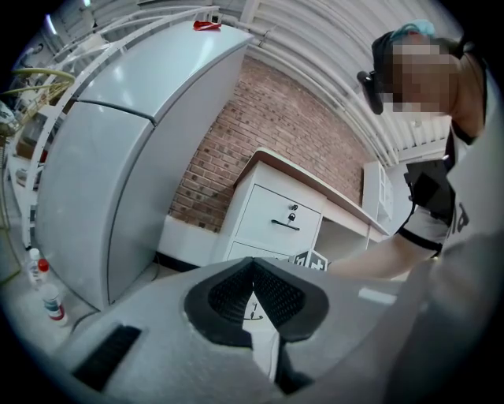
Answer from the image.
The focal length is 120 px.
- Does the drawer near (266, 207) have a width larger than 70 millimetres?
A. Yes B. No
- A
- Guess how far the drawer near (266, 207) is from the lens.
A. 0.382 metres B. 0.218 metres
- A
